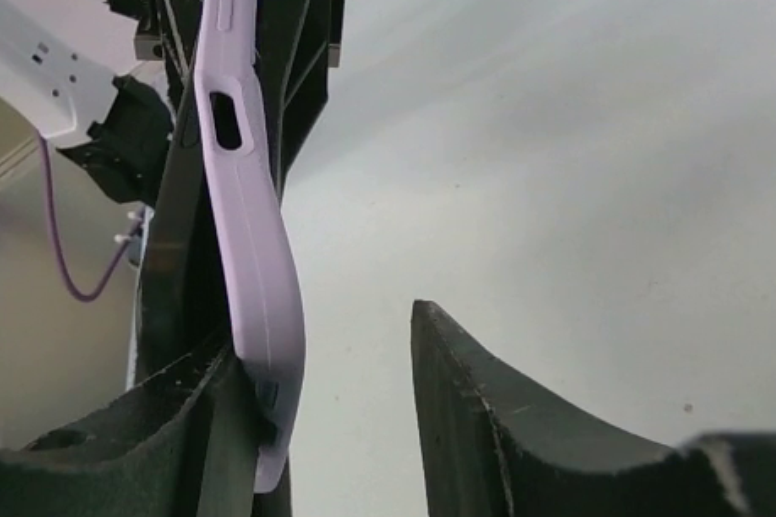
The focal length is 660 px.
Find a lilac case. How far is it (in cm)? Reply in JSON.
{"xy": [257, 257], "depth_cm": 11.6}
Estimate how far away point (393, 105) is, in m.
0.56
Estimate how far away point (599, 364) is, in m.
0.36
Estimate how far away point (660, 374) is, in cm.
34.0
